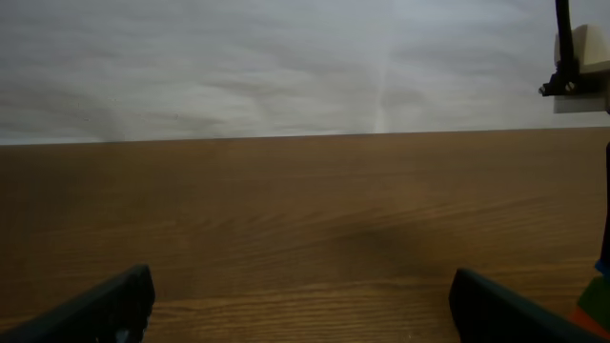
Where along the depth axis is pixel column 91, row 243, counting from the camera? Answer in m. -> About 0.359 m.
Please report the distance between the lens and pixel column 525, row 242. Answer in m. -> About 0.374 m.
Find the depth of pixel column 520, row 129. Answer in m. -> About 0.721 m.
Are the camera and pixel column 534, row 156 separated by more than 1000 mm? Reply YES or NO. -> NO.
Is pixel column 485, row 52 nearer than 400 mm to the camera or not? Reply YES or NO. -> NO.
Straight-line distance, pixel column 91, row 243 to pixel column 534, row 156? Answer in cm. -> About 74.3 cm.
